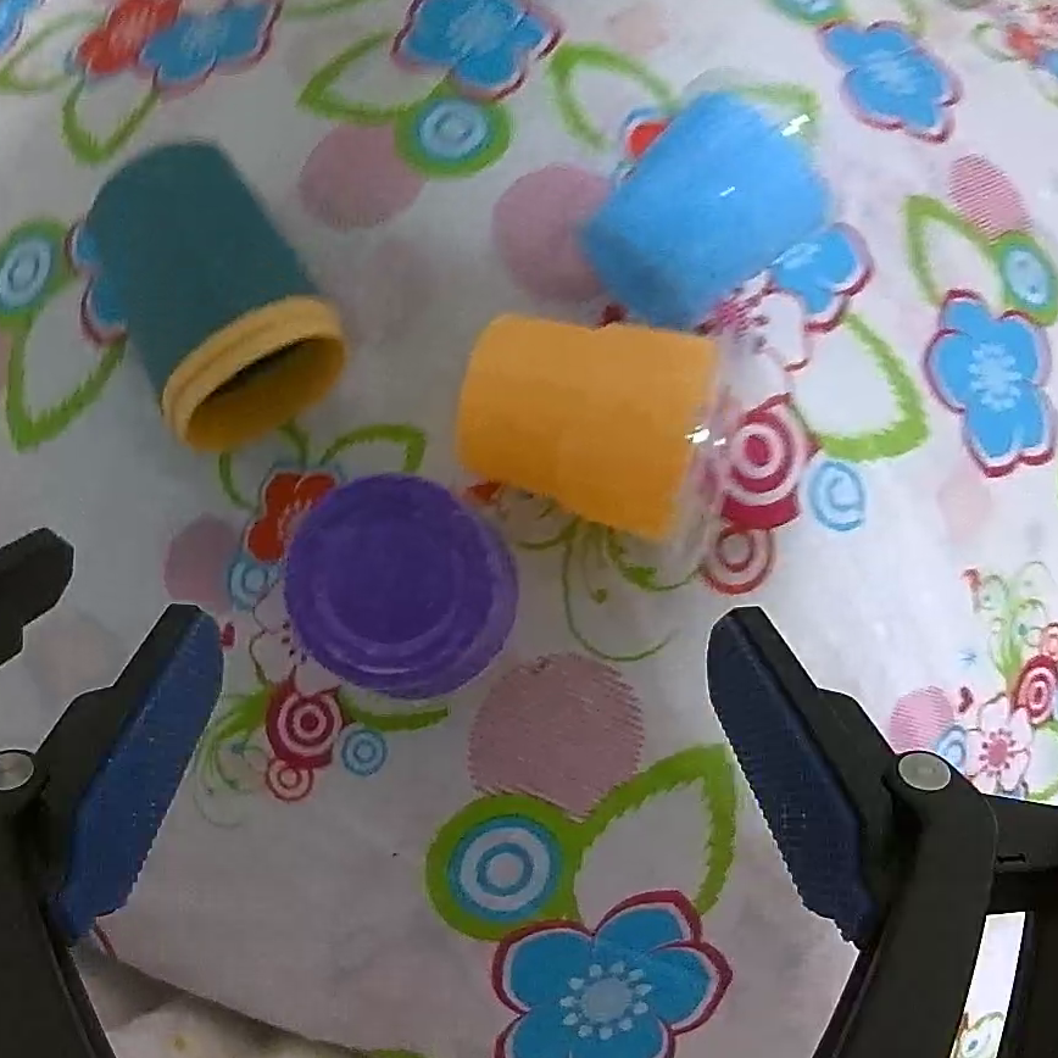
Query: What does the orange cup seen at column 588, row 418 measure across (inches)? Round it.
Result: 3 in
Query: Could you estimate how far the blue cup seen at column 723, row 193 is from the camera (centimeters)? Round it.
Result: 23 cm
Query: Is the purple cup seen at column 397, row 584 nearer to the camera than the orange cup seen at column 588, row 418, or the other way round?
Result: the purple cup
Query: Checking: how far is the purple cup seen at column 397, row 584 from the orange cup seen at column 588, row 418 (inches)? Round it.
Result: 3 in
